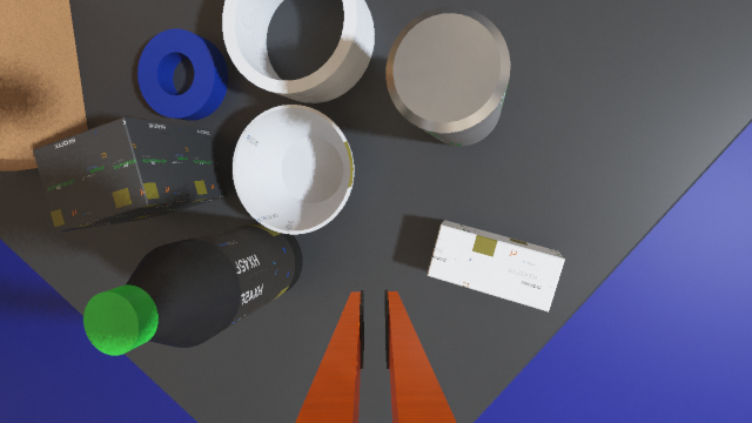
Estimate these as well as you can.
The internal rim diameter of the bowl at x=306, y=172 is 8 cm.
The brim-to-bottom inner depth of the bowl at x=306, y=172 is 4 cm.
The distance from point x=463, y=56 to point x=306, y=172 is 19 cm.
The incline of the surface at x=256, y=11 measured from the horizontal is 90°.
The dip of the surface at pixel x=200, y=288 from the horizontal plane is 62°.
